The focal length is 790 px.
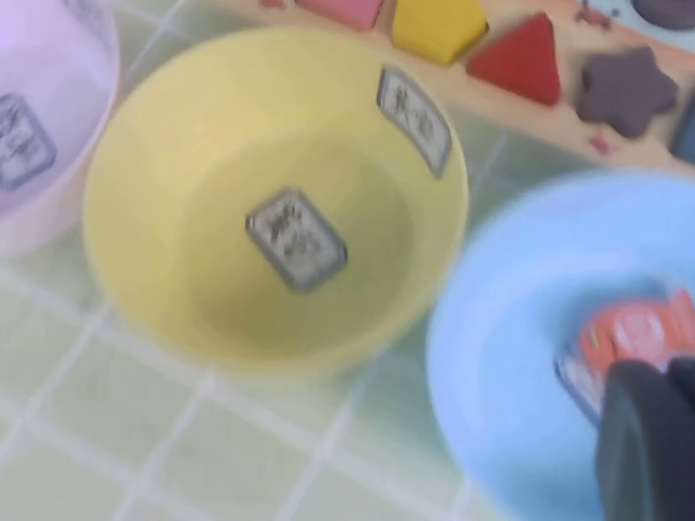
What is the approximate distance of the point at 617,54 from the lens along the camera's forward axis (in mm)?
299

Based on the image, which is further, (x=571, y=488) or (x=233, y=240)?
(x=233, y=240)

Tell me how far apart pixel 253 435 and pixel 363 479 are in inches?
1.59

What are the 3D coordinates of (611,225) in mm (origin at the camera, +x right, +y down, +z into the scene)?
(87, -11, 259)

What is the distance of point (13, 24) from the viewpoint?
32.0cm

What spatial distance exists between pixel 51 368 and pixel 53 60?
0.127 meters

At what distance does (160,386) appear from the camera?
278mm

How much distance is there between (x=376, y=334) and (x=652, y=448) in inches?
6.01

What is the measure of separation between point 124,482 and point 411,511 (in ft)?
0.317

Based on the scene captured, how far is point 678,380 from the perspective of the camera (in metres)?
0.104

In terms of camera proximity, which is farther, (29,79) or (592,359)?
(29,79)

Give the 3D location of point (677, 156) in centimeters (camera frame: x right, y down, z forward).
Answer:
(11.8, -3.7, 28.4)

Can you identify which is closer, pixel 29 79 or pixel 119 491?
pixel 119 491

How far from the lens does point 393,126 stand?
27.7 centimetres

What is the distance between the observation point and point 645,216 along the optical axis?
25.2 cm

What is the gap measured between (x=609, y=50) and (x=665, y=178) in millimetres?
82

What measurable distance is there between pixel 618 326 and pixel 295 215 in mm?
120

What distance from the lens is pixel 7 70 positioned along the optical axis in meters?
0.323

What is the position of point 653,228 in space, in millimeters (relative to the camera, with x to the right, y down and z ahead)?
(99, -10, 256)

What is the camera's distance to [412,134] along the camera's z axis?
0.271 meters

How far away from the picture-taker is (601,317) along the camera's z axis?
0.268m
